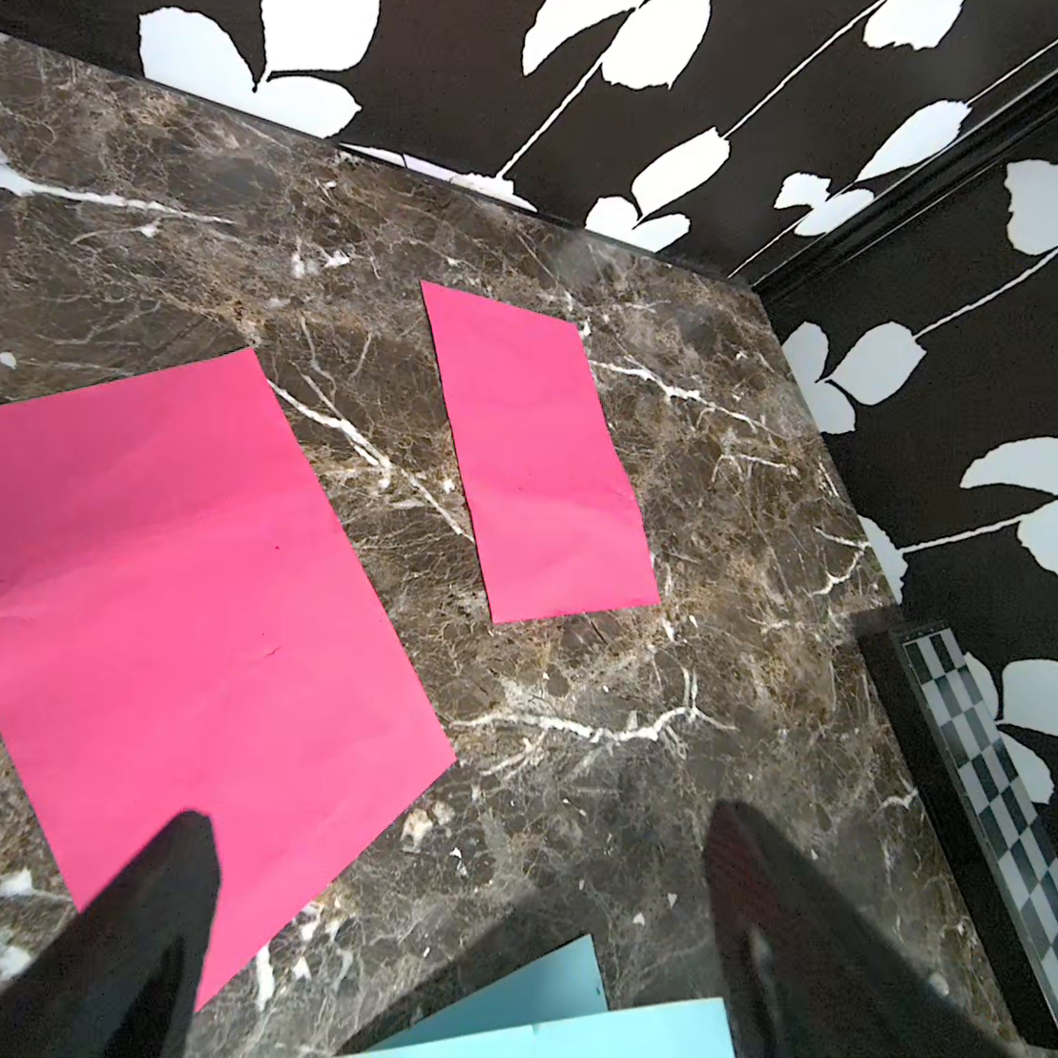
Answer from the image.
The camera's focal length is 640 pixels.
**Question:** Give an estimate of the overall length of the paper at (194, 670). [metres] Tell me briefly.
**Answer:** Around 0.207 m, longest side.

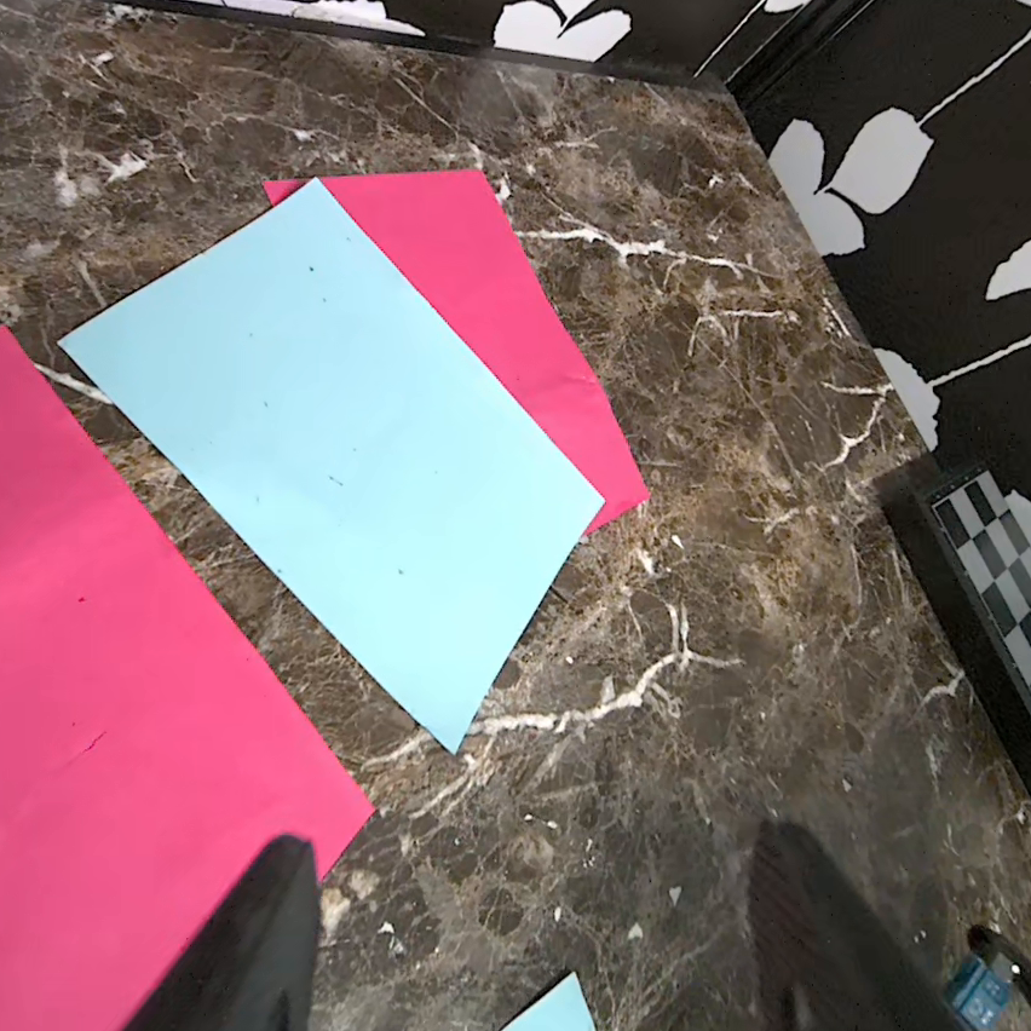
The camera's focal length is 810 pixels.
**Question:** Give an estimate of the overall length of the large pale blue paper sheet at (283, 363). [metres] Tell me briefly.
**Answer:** Around 0.210 m, longest side.

